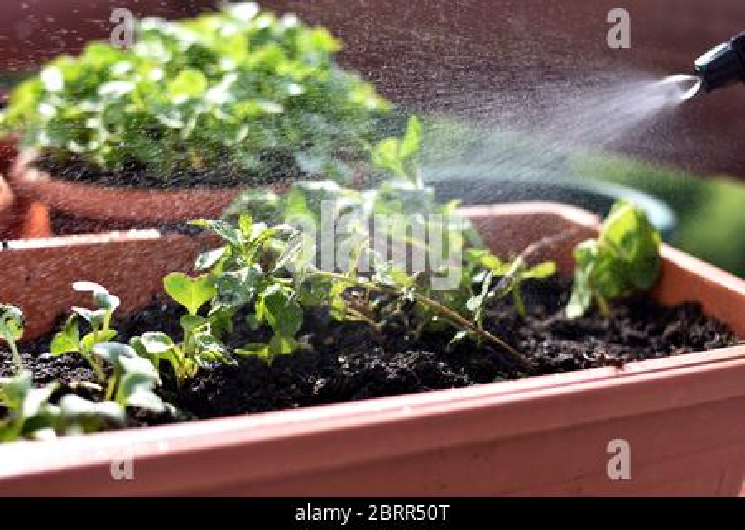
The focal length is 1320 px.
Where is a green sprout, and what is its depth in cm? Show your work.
Position in the image: (615, 260)
Edge pixels: (576, 317), (646, 216)
Span in the image = √((646 - 576)² + (317 - 216)²) = 123 px
Actual span ≈ 7.2 cm
Distance from the camera = focal length × actual span / span in the image = 1320 × 7.2 / 123 = 77.3 cm
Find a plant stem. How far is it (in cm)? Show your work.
Position in the image: (439, 310)
Edge pixels: (315, 272), (530, 366)
Span in the image = √((530 - 315)² + (366 - 272)²) = 235 px
Actual span ≈ 11.9 cm
Distance from the camera = focal length × actual span / span in the image = 1320 × 11.9 / 235 = 66.8 cm
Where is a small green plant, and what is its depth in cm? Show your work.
Position in the image: (358, 267)
Edge pixels: (199, 260), (553, 267)
Span in the image = √((553 - 199)² + (267 - 260)²) = 354 px
Actual span ≈ 18.6 cm
Distance from the camera = focal length × actual span / span in the image = 1320 × 18.6 / 354 = 69.4 cm
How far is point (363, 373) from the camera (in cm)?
65.4
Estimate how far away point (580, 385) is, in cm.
60.2
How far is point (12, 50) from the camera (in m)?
0.991
